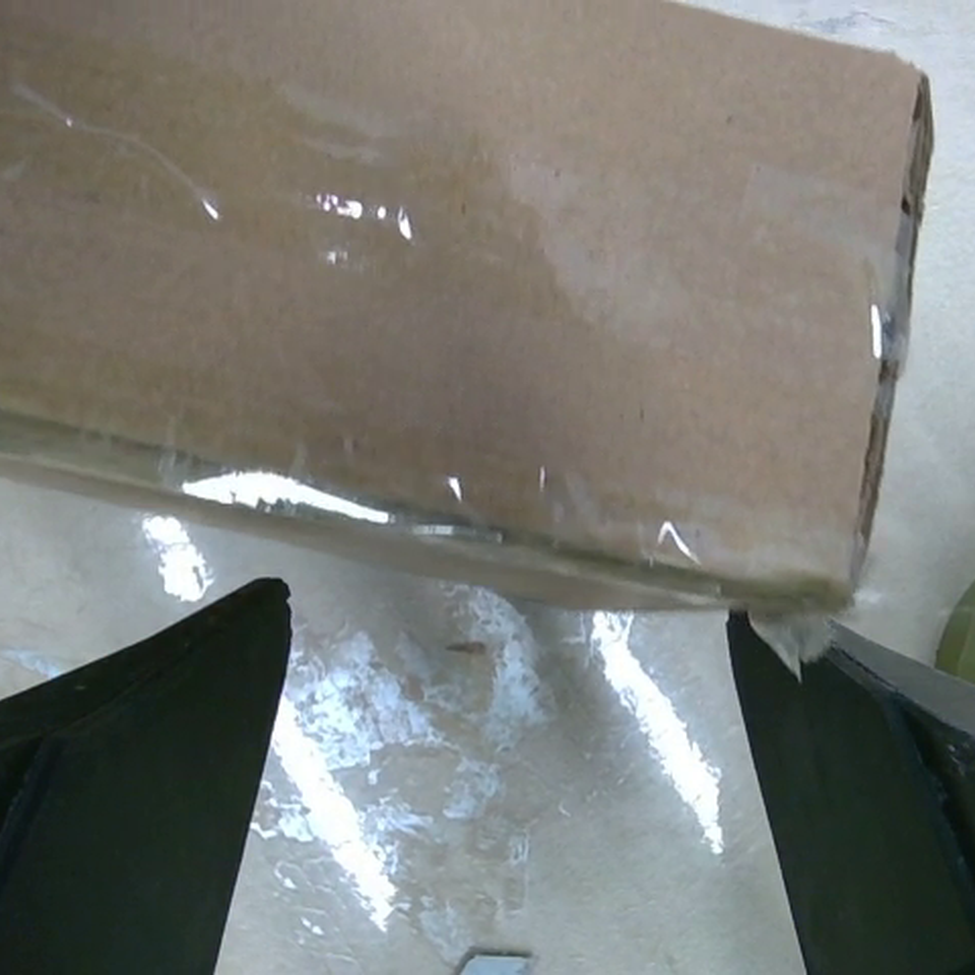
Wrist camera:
How far must the fingertips go to be at the box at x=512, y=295, in m? Use a full sentence.
Answer: The box is located 0.079 m from the end effector's fingertips.
